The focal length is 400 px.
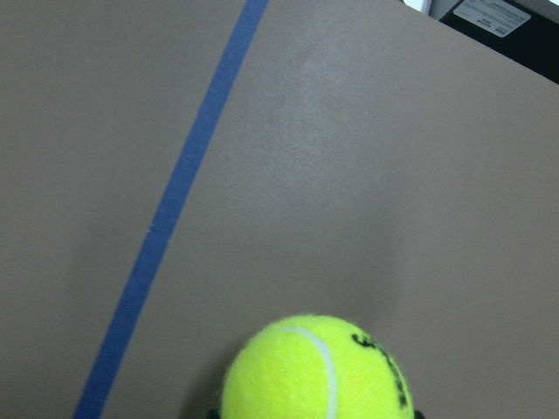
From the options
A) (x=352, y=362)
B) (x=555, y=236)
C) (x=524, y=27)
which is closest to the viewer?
(x=352, y=362)

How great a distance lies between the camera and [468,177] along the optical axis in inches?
8.78

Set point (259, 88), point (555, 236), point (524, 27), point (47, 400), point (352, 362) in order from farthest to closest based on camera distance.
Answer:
point (524, 27) > point (555, 236) > point (259, 88) > point (47, 400) > point (352, 362)

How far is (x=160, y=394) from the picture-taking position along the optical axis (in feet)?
0.563

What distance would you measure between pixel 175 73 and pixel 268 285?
0.110 meters

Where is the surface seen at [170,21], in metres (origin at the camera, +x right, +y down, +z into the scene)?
(-0.053, -0.091, 0.196)

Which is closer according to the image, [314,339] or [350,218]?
[314,339]

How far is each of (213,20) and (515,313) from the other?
8.71 inches

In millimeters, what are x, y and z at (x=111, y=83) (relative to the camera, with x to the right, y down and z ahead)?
(-77, -57, 185)

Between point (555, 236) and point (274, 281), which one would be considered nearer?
point (274, 281)

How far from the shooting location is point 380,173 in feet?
0.692

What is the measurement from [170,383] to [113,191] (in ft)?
0.287

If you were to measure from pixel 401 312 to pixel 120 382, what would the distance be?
0.134 metres

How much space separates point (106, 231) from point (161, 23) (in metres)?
0.103

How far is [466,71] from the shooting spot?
0.233 metres

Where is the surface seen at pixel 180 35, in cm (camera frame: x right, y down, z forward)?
(-4.8, -8.4, 19.6)

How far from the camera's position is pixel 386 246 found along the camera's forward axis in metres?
0.206

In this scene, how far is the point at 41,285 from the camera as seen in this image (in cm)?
16.7

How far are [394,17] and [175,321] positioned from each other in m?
0.199

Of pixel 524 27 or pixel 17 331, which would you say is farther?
pixel 524 27

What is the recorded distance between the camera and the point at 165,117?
0.189 meters

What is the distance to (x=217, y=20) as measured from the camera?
0.661 feet

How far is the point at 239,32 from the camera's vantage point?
20.4 cm
